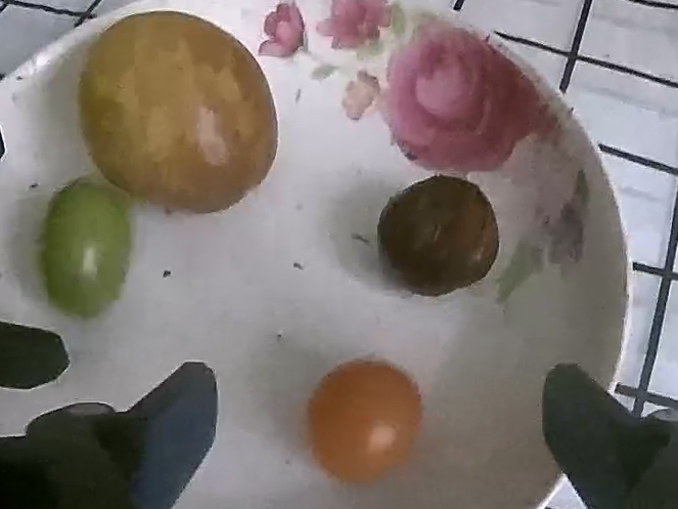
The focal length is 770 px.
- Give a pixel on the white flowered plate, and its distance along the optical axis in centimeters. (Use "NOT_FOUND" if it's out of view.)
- (555, 137), 21.2 centimetres
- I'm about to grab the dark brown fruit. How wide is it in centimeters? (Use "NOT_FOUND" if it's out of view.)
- roughly 3.1 centimetres
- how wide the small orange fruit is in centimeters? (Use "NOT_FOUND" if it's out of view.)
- Best guess: 2.7 centimetres.
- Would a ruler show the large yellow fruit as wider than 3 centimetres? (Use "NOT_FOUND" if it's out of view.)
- Yes.
